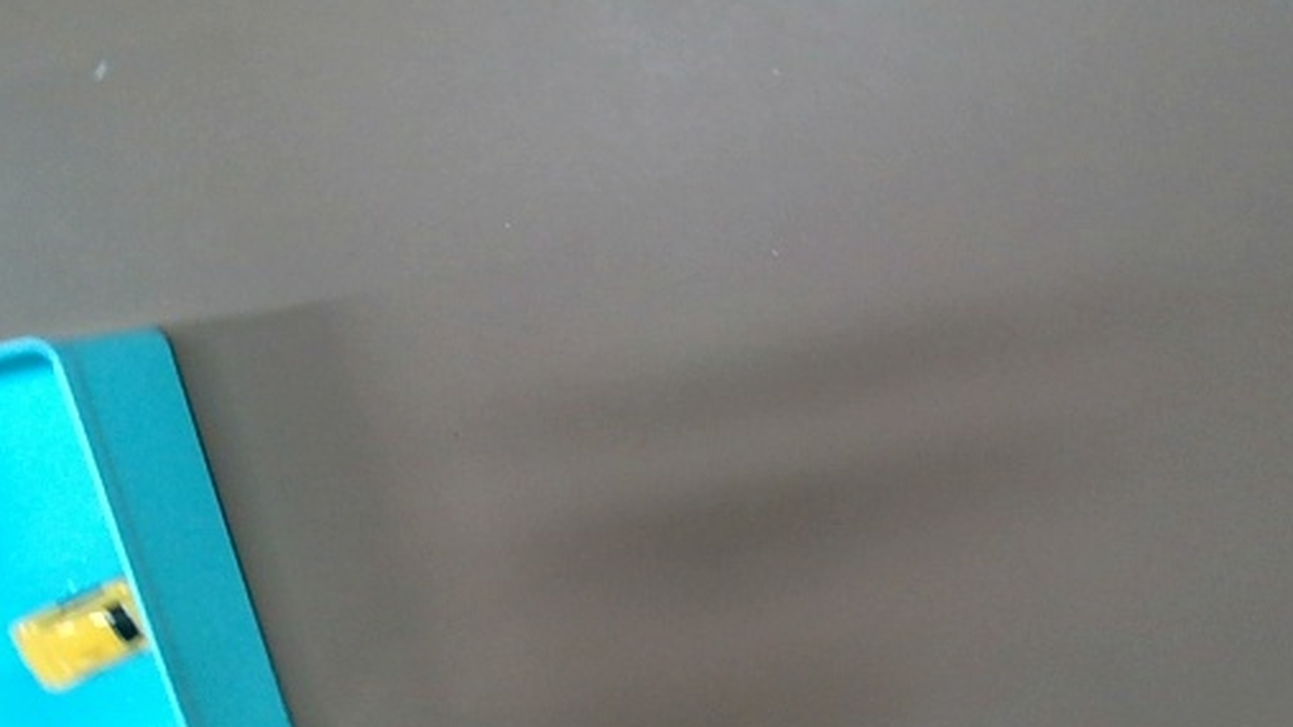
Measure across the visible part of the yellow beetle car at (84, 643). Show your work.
Actual size ≈ 4.6 cm
Endpoints: (67, 602), (97, 672)
Size in pixels = √((97 - 67)² + (672 - 602)²) = 76 px
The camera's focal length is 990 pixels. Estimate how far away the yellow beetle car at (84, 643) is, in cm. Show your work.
Depth = focal length × actual size / size in pixels = 990 × 4.6 / 76 = 59.9 cm
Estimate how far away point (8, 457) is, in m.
0.59
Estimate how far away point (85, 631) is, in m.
0.58
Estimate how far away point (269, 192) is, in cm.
54.3
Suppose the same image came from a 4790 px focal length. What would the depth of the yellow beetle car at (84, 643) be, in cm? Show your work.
Depth = focal length × actual size / size in pixels = 4790 × 4.6 / 76 = 289.9 cm
